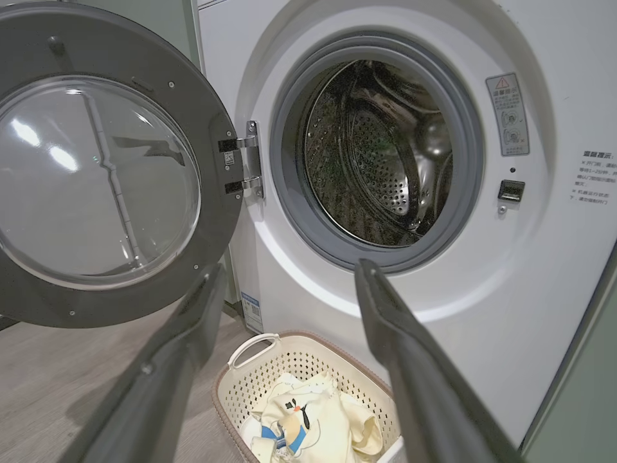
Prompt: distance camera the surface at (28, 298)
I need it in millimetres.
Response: The camera is 410 millimetres from the surface at (28, 298).

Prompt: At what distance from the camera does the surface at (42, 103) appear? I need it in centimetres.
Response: About 35.0 centimetres from the camera.

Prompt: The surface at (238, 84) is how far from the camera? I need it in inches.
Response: About 19.8 inches.

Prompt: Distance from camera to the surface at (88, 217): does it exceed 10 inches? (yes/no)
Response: yes

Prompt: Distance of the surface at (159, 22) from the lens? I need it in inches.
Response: The depth is 22.5 inches.

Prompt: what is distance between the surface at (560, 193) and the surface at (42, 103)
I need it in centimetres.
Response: 57.2 centimetres

